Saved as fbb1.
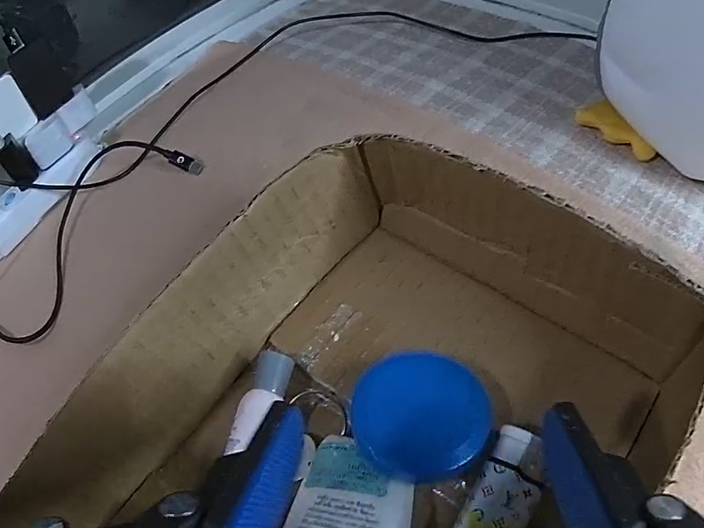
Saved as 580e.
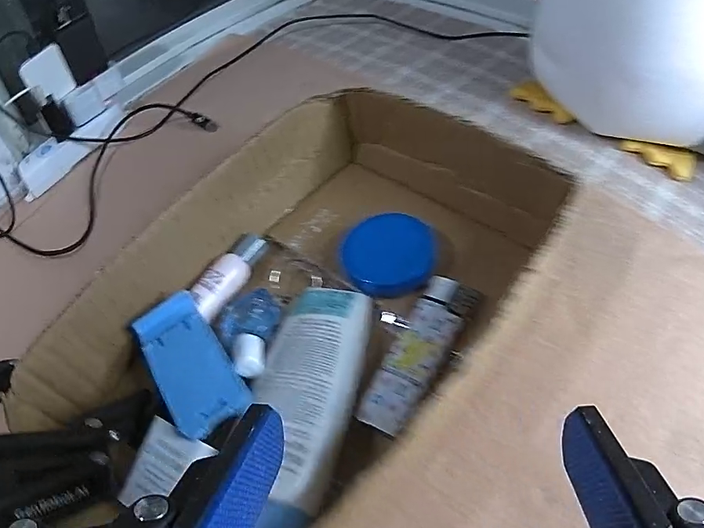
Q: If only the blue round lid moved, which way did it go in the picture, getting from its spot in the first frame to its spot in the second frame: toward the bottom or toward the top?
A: toward the top
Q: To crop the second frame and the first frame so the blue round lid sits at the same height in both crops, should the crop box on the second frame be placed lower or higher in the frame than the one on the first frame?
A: higher
